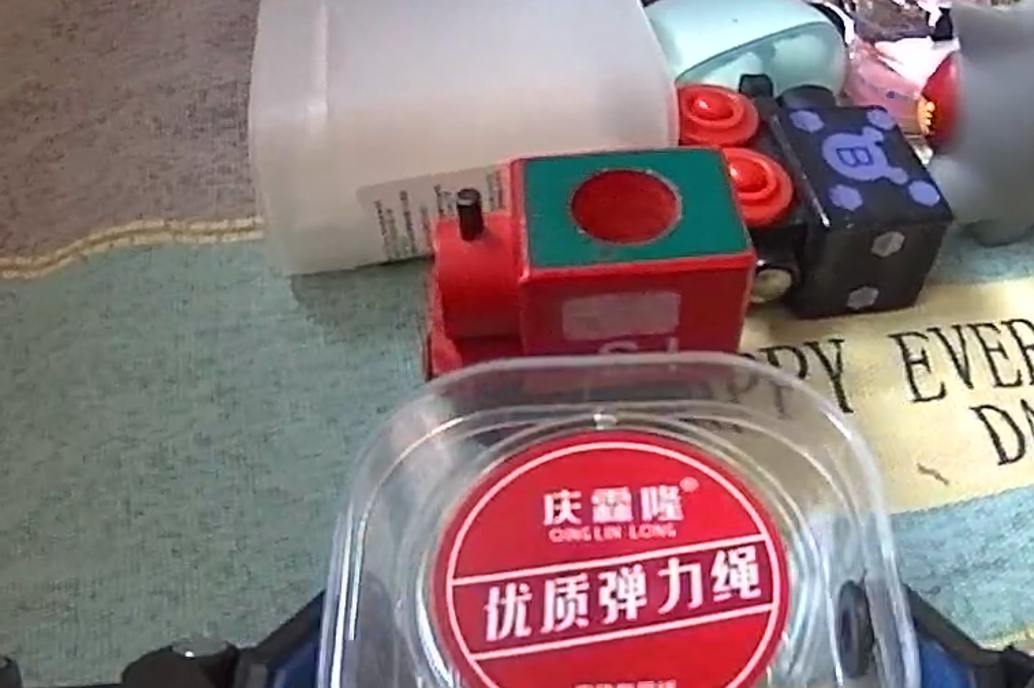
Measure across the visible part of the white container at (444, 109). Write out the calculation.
Real size ≈ 8.3 cm
Edges: (249, 139), (672, 82)
Size in the image = √((672 − 249)² + (139 − 82)²) = 427 px
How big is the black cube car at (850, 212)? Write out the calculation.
Real size ≈ 4.5 cm
Edges: (844, 103), (856, 313)
Size in the image = √((856 − 844)² + (313 − 103)²) = 210 px
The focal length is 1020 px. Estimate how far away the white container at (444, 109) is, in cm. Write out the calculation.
Distance from the camera = focal length × real size / size in the image = 1020 × 8.3 / 427 = 19.8 cm
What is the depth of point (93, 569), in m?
0.164
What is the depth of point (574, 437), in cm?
13.3
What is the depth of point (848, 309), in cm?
20.9
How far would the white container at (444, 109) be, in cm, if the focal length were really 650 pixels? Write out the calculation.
Distance from the camera = focal length × real size / size in the image = 650 × 8.3 / 427 = 12.6 cm
